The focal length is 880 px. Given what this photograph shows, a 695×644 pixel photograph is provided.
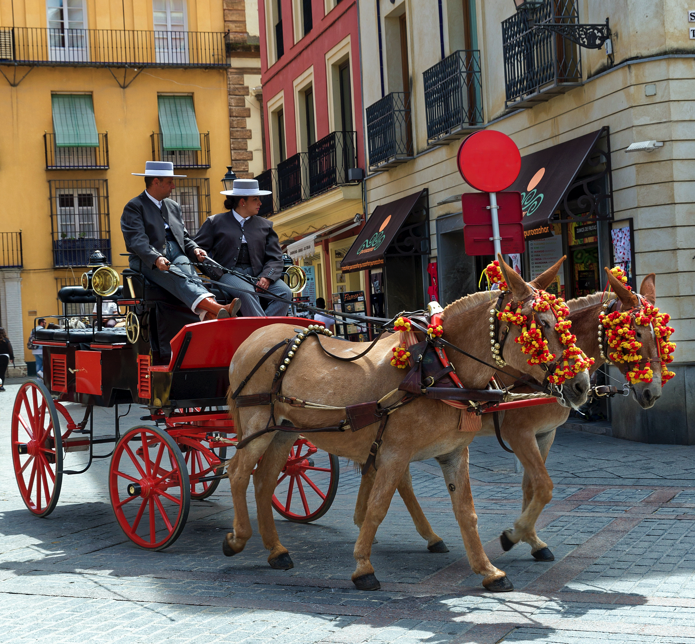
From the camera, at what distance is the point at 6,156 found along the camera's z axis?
30750 mm

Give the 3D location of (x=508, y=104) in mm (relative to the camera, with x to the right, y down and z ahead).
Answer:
(2263, -3064, 12438)

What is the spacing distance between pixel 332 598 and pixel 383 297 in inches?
513

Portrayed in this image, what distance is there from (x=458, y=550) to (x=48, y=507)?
355 centimetres

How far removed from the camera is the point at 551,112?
11938 mm

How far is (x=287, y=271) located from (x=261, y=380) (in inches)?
72.8

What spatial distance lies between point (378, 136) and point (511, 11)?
4.89m

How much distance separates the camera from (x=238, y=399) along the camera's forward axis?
6.09m

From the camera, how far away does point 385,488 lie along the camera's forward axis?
17.0 ft

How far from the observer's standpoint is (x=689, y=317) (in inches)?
396

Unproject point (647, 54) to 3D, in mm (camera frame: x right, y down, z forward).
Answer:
(3439, -3061, 10125)

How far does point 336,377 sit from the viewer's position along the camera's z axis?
561 cm

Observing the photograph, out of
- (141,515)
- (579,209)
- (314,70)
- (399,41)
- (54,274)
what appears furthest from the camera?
(54,274)

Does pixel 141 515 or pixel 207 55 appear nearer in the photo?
pixel 141 515

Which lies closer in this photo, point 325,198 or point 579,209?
point 579,209

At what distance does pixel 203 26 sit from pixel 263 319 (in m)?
28.9

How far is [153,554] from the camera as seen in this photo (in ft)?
20.7

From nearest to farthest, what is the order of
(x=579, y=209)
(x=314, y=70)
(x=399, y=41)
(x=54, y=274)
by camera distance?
(x=579, y=209)
(x=399, y=41)
(x=314, y=70)
(x=54, y=274)

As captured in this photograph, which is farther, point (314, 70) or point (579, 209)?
point (314, 70)

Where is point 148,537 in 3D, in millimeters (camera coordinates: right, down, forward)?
(-1529, 1659, 6789)

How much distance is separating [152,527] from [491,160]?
467cm

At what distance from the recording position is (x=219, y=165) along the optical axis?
3262cm

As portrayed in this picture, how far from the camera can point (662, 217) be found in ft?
33.0
